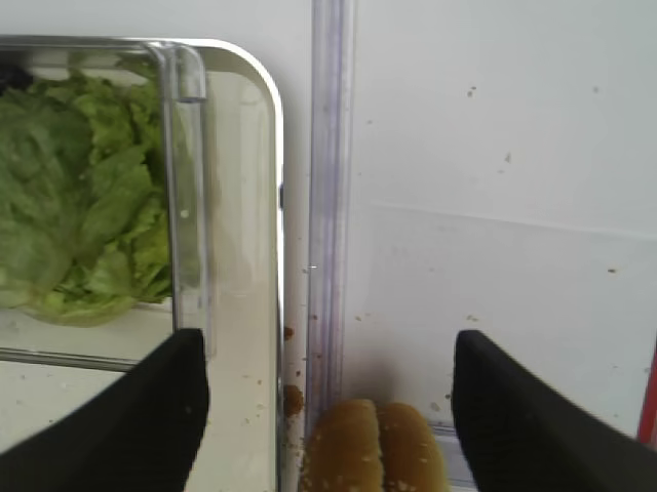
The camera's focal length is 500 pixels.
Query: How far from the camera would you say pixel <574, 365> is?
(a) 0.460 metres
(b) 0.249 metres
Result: b
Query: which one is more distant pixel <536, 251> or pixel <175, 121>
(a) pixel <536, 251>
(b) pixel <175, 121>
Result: a
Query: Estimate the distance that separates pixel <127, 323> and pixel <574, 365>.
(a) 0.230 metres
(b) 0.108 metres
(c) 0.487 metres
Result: a
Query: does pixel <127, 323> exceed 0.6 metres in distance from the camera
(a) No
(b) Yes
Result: a
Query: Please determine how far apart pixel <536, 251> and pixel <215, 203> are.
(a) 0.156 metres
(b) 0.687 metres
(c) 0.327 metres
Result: a
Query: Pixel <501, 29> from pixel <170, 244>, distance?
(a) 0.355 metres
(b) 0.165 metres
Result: b
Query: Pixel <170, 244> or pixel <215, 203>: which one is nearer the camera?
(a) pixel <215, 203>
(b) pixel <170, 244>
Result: b
